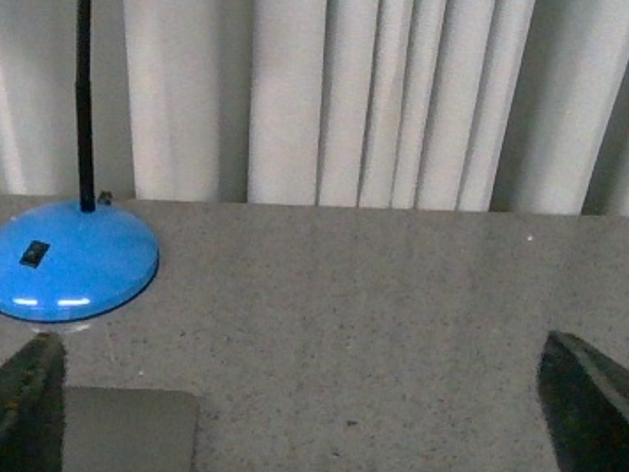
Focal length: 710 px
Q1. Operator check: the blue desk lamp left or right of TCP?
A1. left

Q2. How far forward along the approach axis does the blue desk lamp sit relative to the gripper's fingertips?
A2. approximately 0.340 m

